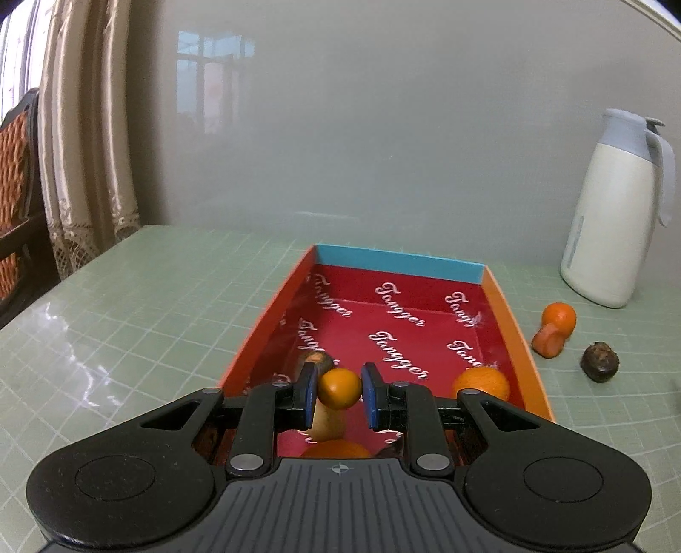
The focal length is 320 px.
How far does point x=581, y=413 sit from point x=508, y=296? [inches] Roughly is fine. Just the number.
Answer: 7
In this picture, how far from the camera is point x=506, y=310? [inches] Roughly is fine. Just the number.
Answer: 8
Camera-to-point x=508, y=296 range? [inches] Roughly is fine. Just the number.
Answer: 13
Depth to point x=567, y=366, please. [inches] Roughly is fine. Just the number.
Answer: 9
